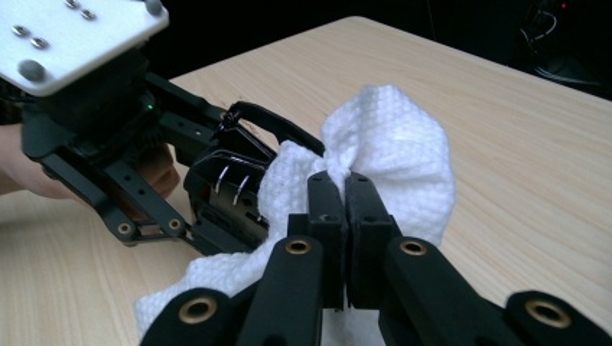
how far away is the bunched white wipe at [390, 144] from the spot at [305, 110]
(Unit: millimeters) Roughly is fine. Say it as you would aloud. two hundred seventy-eight millimetres
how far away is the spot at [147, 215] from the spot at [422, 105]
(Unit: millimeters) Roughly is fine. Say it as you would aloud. three hundred nineteen millimetres
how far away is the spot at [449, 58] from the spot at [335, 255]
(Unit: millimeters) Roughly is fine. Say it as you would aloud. four hundred fifty-nine millimetres
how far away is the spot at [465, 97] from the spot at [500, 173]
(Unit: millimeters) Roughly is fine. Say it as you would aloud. one hundred twenty-nine millimetres
